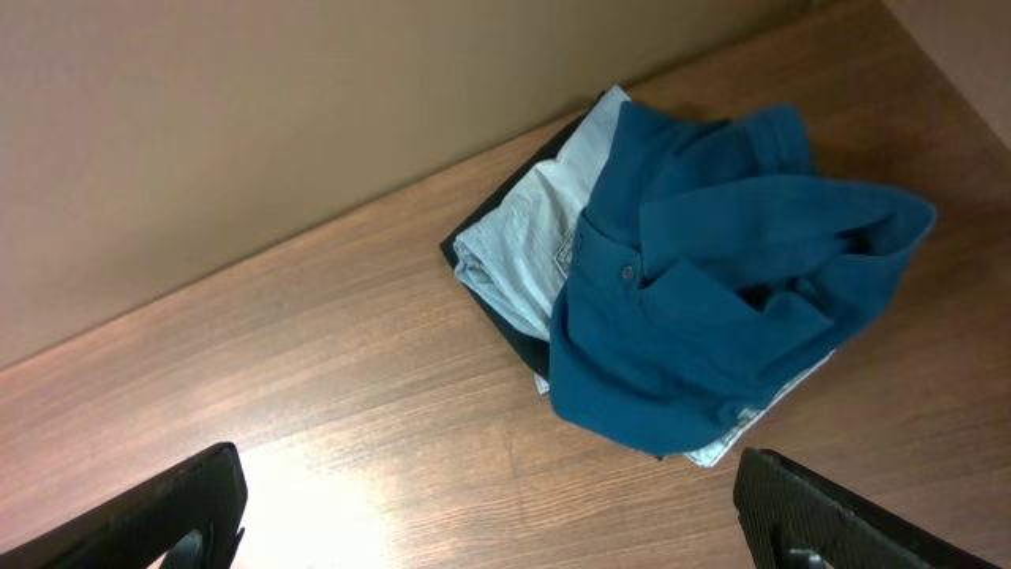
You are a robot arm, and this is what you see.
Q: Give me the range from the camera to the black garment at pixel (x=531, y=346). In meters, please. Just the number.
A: 0.449
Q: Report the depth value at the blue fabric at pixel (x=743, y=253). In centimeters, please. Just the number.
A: 32.5
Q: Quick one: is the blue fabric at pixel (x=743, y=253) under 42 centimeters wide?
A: Yes.
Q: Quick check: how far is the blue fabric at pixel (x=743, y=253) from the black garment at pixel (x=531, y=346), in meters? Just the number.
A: 0.193
